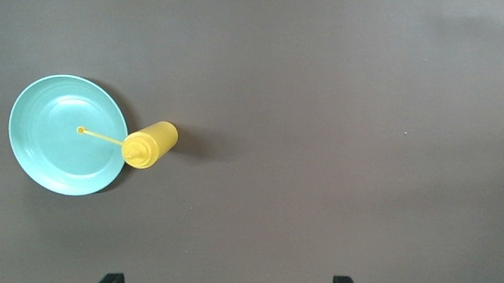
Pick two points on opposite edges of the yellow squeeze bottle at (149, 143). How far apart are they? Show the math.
Real size: about 4.4 cm
Edges: (138, 130), (160, 156)
Size in pixels = sqrt((160 - 138)^2 + (156 - 130)^2) = 34 px
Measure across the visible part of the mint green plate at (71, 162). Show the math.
Real size: about 19.7 cm
Edges: (67, 75), (67, 194)
Size in pixels = 194 - 75 = 119 px
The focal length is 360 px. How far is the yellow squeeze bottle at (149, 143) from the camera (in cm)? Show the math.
Distance = focal length * real size / size in pixels = 360 * 4.4 / 34 = 46.6 cm
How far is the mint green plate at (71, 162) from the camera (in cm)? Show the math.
Distance = focal length * real size / size in pixels = 360 * 19.7 / 119 = 59.6 cm
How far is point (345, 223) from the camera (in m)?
0.611
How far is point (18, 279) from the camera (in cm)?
65.7
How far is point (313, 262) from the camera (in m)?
0.627
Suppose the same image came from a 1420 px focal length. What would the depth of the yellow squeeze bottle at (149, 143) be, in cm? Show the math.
Distance = focal length * real size / size in pixels = 1420 * 4.4 / 34 = 183.8 cm
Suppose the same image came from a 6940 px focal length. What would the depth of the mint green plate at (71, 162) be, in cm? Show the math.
Distance = focal length * real size / size in pixels = 6940 * 19.7 / 119 = 1148.9 cm
